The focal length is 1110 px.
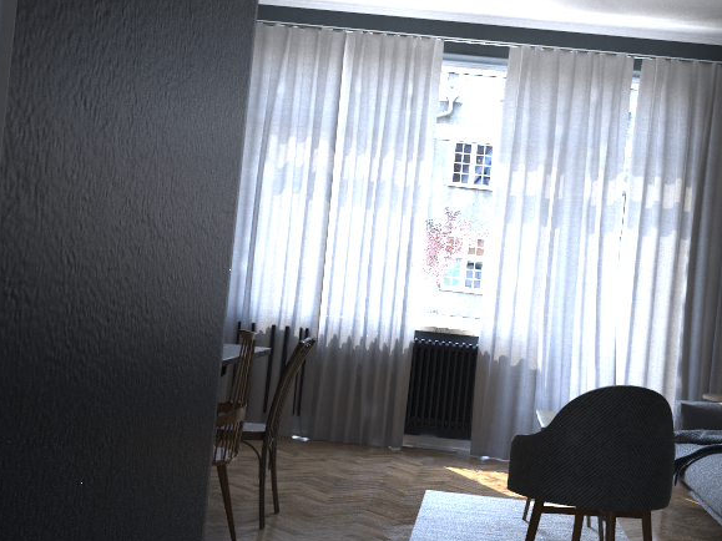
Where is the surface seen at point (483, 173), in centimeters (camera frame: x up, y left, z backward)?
(68, -87, -779)

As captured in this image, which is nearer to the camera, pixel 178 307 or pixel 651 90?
pixel 178 307

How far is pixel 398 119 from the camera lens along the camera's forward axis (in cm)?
747

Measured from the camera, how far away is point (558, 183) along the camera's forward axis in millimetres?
7290

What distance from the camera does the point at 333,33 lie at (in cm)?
757

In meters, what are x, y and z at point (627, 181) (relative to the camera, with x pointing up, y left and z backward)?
(0.60, -1.79, -7.30)

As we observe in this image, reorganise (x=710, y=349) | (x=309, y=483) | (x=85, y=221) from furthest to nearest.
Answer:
(x=710, y=349) > (x=309, y=483) > (x=85, y=221)

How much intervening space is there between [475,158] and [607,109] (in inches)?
39.7

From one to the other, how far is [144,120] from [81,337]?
0.32m

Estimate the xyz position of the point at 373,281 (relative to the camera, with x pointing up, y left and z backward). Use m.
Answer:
(-0.07, -0.09, -7.43)

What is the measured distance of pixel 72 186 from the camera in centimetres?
129

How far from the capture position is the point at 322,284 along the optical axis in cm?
748

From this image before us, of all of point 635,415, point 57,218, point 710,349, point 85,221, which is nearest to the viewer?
point 57,218

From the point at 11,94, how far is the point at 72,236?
0.23m

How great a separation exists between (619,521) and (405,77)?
3351 mm

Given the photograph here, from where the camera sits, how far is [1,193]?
111 centimetres

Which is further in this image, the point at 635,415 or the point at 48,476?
the point at 635,415

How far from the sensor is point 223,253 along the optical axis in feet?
6.59

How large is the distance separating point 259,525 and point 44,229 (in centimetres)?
369

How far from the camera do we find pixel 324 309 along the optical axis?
7.50 metres

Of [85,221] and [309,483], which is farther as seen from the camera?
[309,483]

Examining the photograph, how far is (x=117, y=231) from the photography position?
1448 mm

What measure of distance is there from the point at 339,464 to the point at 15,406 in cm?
548
